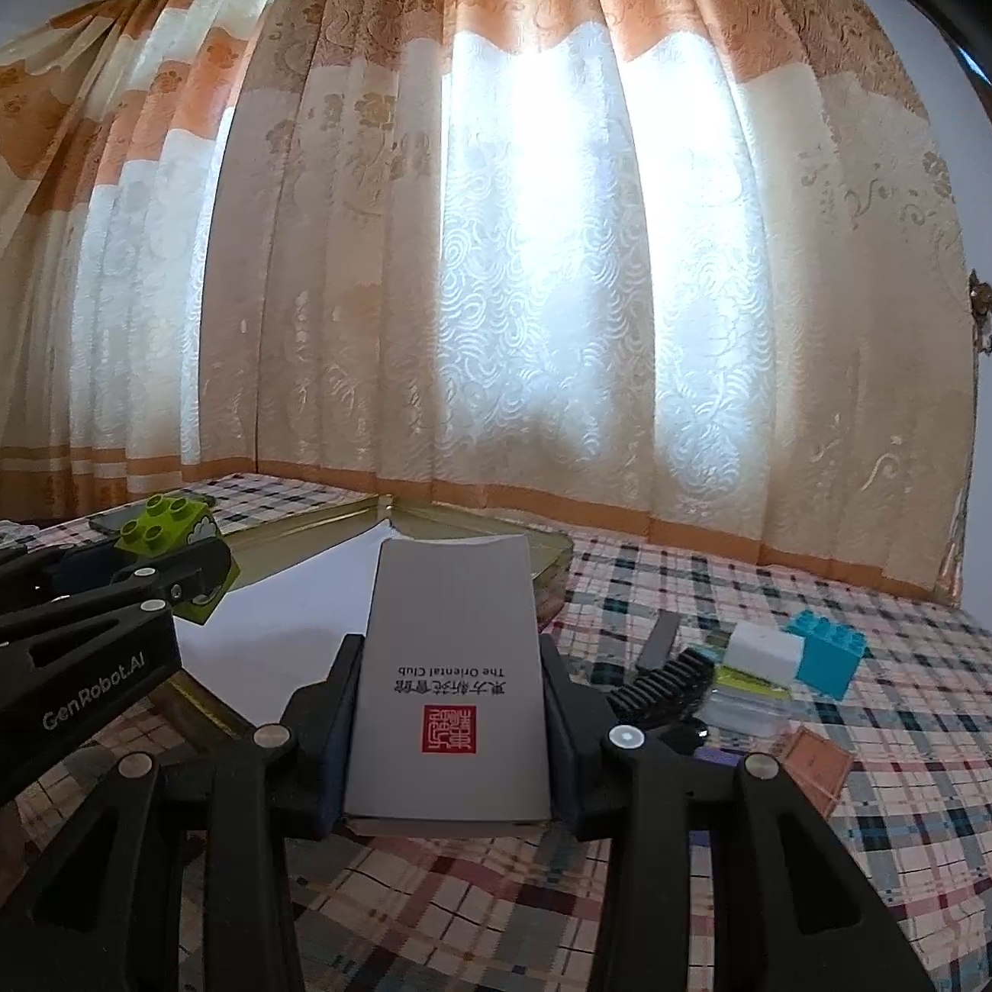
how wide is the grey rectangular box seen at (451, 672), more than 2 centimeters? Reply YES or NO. YES
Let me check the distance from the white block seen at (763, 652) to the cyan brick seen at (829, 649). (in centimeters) 7.3 centimeters
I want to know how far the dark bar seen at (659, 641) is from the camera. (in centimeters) 26.6 centimeters
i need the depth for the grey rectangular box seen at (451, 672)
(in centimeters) 9.8 centimeters
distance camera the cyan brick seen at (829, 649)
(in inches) 8.4 inches
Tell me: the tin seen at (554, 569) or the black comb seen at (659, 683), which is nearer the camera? The black comb
